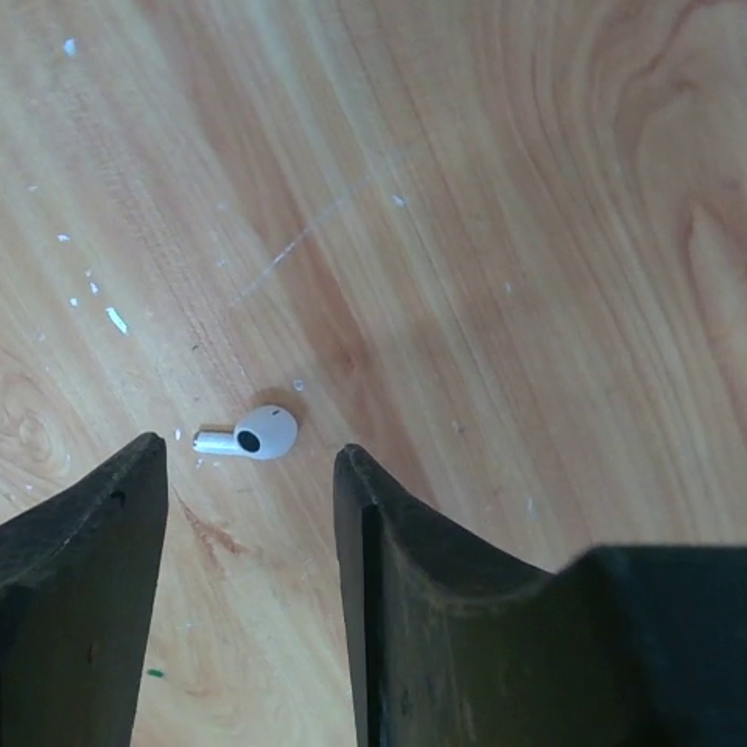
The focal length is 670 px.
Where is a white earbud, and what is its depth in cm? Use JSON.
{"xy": [260, 439], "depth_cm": 19.4}
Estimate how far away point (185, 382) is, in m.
0.193
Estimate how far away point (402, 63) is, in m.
0.153
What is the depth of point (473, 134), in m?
0.156
